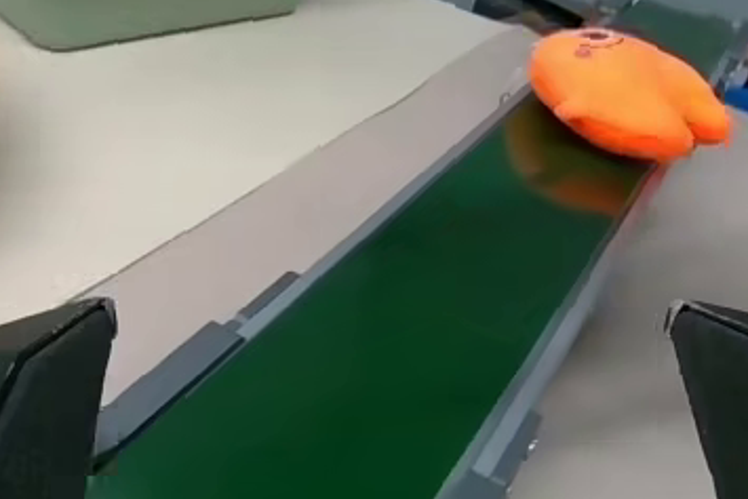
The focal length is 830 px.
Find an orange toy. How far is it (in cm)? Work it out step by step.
Location: (628, 89)
Edges: (533, 49), (719, 142)
Apparent size = sqrt((719 - 533)^2 + (142 - 49)^2) = 208 px
Actual size: about 10.5 cm
Depth = focal length * actual size / apparent size = 830 * 10.5 / 208 = 41.9 cm
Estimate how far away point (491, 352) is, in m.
0.28
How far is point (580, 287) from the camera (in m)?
0.32
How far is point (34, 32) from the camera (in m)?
0.57
